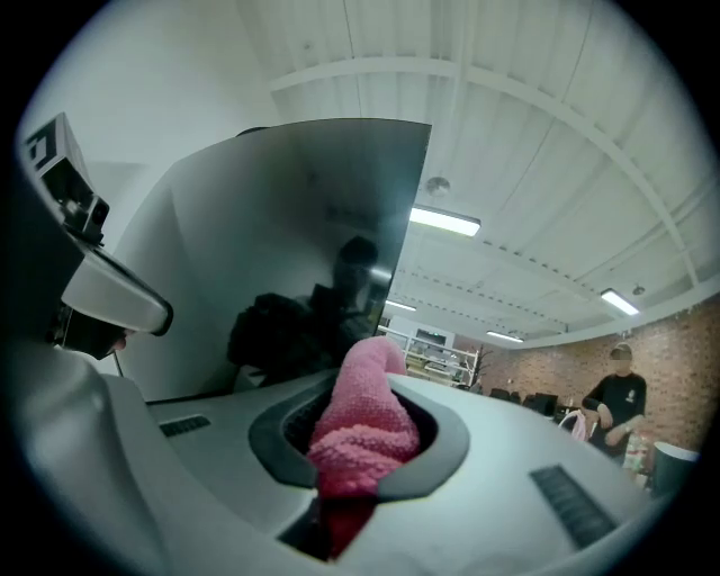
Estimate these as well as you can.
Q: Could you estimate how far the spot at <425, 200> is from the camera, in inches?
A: 68.2in.
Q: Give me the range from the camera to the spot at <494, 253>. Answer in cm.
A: 196.4cm.
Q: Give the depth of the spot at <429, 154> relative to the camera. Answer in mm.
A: 1235mm.
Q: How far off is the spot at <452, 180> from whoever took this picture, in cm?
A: 137.7cm.
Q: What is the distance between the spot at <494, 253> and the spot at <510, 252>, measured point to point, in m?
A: 0.226m.
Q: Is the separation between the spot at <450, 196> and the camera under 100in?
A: Yes.
